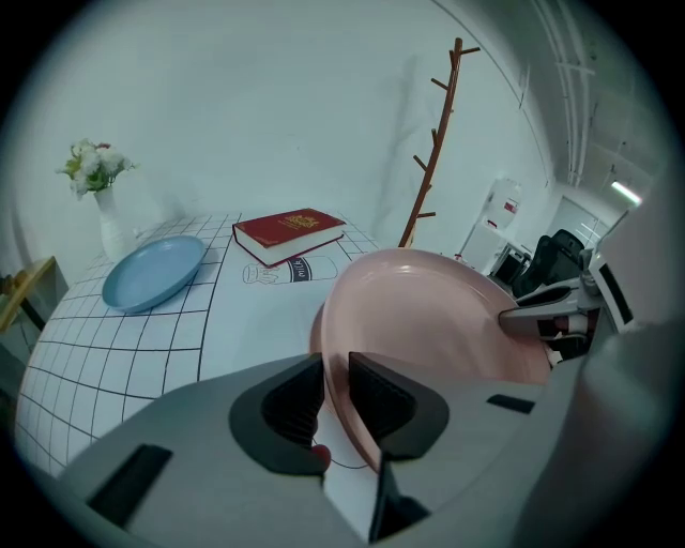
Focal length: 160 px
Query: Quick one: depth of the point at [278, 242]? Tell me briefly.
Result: Looks like 30.8 cm.
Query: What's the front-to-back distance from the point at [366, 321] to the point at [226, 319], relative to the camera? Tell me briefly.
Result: Estimated 6.4 cm.
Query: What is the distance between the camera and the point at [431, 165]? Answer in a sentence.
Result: The camera is 54.1 cm from the point at [431, 165].
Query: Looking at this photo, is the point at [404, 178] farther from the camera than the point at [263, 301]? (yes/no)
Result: Yes
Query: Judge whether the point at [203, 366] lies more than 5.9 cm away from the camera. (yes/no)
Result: Yes
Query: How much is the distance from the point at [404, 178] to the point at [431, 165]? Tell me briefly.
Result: 18.9 cm or so.
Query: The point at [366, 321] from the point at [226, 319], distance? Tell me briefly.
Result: Roughly 20.4 cm in a straight line.
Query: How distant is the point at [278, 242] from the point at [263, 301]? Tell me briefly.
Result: approx 12.4 cm
